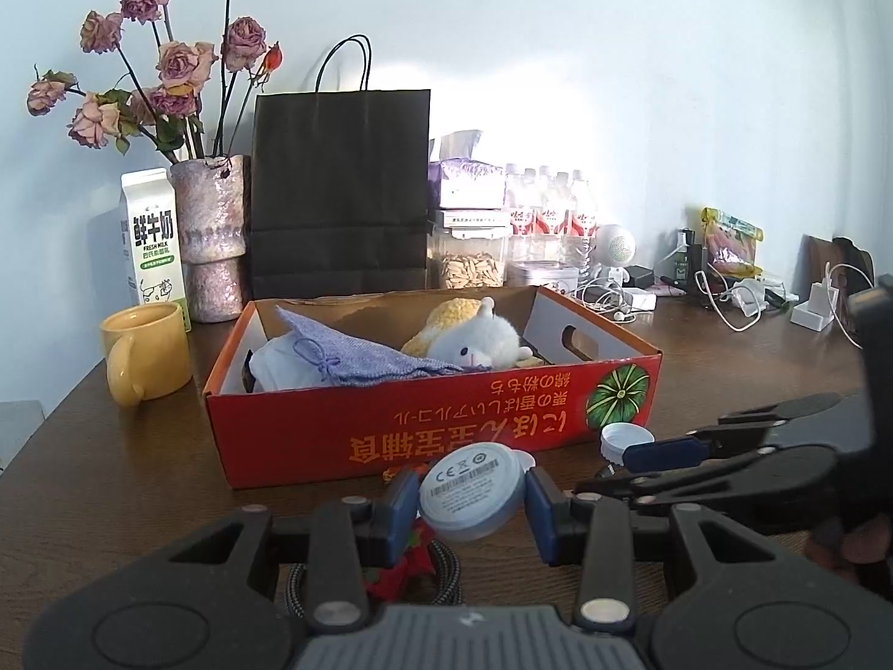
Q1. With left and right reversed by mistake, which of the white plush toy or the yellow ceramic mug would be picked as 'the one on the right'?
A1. the yellow ceramic mug

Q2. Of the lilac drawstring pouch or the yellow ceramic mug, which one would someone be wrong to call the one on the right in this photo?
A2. the yellow ceramic mug

